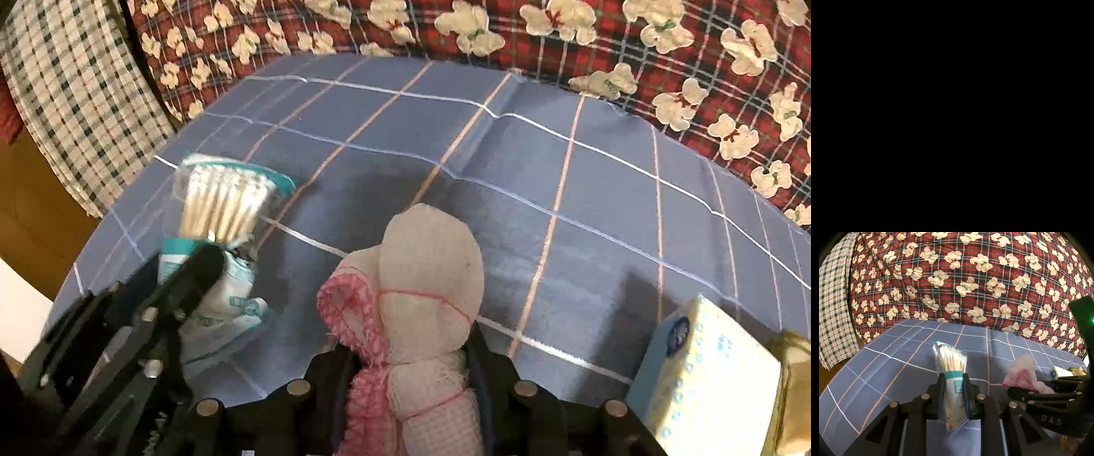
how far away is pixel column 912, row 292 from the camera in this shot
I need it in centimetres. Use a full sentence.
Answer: Relative to the camera, pixel column 912, row 292 sits at a depth of 37.0 cm.
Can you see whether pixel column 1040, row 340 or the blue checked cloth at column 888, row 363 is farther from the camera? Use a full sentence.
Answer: Of the two, pixel column 1040, row 340 and the blue checked cloth at column 888, row 363, the farther is pixel column 1040, row 340.
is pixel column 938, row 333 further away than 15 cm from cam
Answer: Yep
